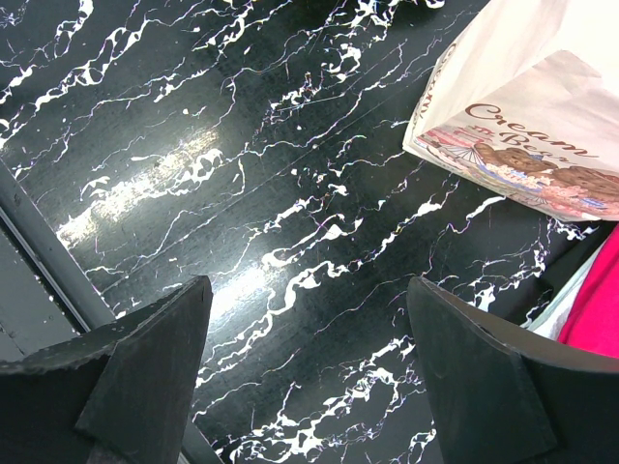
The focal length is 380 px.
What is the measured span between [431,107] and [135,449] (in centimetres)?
34.9

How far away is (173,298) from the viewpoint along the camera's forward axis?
0.118 meters

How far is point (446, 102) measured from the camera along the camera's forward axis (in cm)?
31.1

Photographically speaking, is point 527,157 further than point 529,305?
No

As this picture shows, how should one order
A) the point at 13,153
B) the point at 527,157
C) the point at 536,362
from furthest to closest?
the point at 13,153, the point at 527,157, the point at 536,362

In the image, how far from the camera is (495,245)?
43.2 cm

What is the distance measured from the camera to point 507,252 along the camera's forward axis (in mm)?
433

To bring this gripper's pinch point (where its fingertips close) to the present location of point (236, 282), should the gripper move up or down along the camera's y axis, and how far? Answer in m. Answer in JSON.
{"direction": "down", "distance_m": 0.033}

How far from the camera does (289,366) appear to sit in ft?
1.407

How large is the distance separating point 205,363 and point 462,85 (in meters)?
0.377

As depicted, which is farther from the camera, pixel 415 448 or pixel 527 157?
pixel 415 448

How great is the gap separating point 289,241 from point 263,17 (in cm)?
24.9

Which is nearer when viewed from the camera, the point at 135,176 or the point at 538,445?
the point at 538,445

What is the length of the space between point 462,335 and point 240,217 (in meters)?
0.350

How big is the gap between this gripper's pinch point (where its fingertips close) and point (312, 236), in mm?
276

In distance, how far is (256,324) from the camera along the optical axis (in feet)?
1.399

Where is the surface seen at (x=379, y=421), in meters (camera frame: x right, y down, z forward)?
(0.076, 0.214, 0.434)

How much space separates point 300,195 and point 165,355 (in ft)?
1.087

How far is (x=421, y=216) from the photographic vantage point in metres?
0.428

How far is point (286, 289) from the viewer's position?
42.6cm

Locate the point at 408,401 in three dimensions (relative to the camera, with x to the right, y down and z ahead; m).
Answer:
(0.110, 0.191, 0.435)

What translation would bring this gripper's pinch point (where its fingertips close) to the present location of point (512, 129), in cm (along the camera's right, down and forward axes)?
(13.6, -9.2, 10.5)

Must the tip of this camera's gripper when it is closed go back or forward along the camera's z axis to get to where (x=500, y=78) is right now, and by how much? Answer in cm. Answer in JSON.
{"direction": "forward", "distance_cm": 6.7}

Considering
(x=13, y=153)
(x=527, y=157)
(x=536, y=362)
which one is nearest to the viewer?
(x=536, y=362)

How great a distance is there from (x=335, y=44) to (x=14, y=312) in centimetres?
46.2

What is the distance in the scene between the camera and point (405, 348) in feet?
1.419

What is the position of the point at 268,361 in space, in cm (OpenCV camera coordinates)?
(-5.1, 14.1, 42.8)
